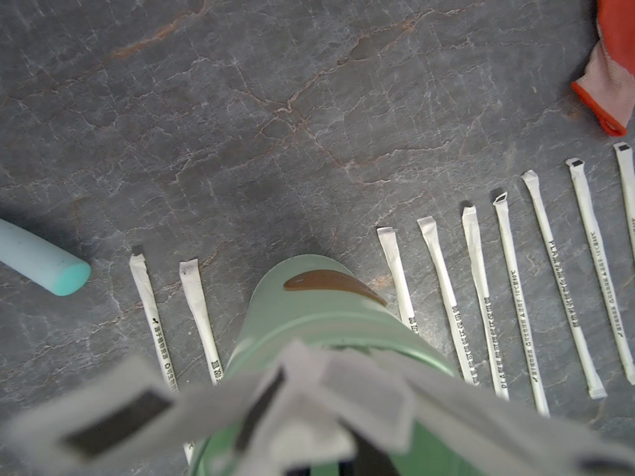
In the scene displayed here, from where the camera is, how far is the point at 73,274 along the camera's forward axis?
0.614 ft

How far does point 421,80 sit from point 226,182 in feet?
0.619

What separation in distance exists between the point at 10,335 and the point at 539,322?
1.535 ft

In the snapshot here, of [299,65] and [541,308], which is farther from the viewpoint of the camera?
[541,308]

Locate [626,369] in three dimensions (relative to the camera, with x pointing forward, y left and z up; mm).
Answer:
(282, -327, -131)

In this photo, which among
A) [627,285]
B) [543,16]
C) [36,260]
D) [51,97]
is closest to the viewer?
[36,260]

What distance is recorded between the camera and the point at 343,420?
6.2 centimetres

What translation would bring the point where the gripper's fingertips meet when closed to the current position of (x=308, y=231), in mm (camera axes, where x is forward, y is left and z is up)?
(138, 9, 54)

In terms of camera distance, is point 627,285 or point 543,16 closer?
point 543,16

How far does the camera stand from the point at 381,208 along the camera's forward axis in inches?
9.46

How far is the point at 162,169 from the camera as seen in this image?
0.708 ft

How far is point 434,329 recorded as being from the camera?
25.6 centimetres

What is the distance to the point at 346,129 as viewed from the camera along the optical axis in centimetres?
23.1

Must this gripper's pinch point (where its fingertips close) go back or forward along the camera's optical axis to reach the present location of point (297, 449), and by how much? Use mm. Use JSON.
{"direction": "back", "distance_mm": 36}

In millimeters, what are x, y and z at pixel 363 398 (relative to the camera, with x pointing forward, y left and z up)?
(67, -11, -38)

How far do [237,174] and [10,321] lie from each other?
0.675 feet

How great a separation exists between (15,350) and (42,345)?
19mm

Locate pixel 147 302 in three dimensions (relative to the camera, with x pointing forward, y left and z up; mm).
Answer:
(216, 137, -49)

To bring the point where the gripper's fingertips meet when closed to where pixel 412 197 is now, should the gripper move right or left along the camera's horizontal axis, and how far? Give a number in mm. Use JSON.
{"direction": "right", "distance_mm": 86}

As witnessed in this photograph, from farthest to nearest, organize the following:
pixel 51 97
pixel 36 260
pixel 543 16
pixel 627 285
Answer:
1. pixel 627 285
2. pixel 543 16
3. pixel 51 97
4. pixel 36 260

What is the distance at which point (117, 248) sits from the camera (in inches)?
8.52

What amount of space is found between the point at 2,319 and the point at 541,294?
472 mm

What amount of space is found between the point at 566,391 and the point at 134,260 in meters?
0.433

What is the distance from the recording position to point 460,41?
236 millimetres

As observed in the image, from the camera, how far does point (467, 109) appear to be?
0.242 meters

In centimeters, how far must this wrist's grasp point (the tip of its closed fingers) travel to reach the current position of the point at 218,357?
16.8

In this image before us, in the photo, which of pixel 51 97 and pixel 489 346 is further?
pixel 489 346
